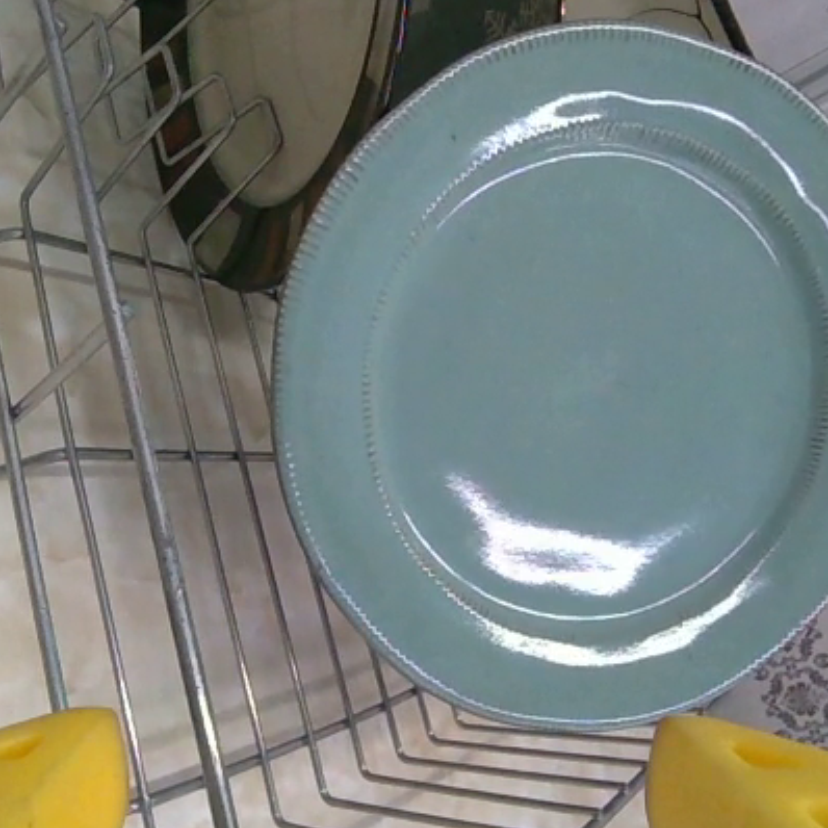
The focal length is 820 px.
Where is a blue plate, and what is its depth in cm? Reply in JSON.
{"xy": [593, 375], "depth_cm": 26.2}
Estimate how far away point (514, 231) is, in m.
0.25
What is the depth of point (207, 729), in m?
0.16
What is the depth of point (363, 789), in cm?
35.2
